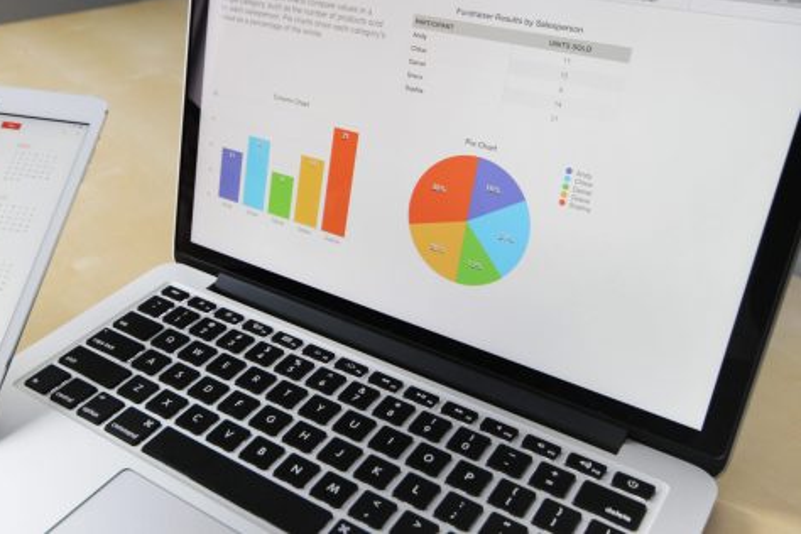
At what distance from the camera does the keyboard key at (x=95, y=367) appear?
I'd say 59.4 cm.
